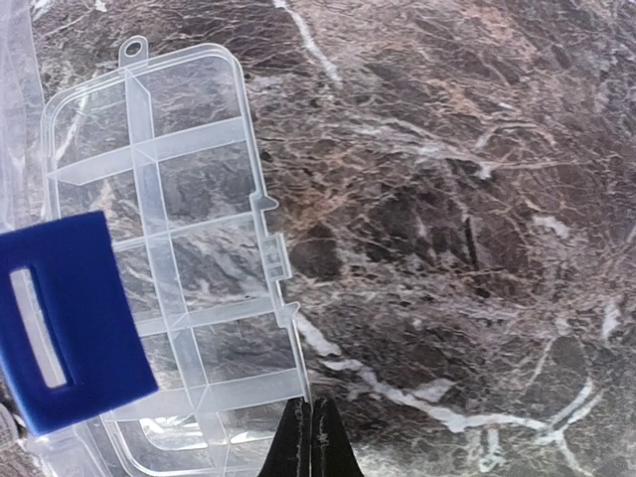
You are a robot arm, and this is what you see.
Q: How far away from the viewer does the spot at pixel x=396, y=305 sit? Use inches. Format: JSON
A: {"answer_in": 4.0}
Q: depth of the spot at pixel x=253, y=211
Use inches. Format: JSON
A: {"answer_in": 4.2}
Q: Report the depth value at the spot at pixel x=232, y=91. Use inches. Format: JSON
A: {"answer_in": 4.3}
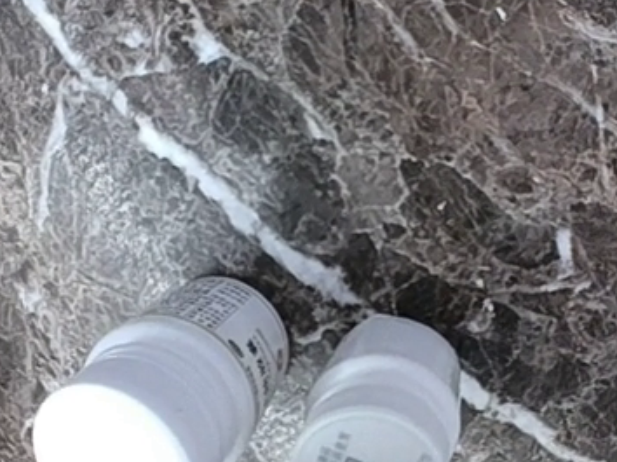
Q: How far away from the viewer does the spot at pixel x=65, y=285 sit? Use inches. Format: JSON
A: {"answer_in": 5.8}
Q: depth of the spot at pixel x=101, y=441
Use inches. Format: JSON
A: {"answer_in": 3.2}
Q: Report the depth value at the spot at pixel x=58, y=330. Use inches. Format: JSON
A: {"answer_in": 5.9}
